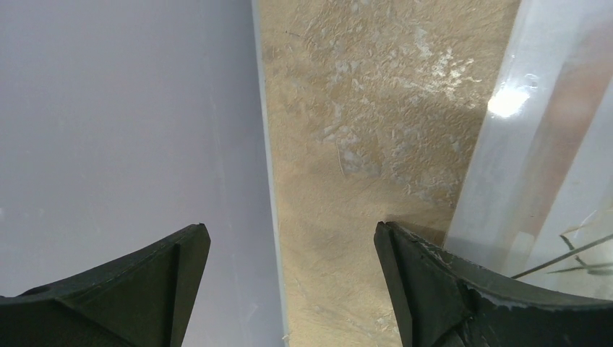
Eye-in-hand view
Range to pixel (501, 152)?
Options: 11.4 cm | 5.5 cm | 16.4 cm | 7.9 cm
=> 11.4 cm
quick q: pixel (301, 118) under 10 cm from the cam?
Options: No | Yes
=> No
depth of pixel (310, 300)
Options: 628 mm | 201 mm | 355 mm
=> 201 mm
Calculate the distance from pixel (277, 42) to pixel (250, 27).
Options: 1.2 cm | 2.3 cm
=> 2.3 cm
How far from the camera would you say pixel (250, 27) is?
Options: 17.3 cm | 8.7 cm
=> 17.3 cm
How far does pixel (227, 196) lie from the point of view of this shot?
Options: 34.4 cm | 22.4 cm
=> 22.4 cm
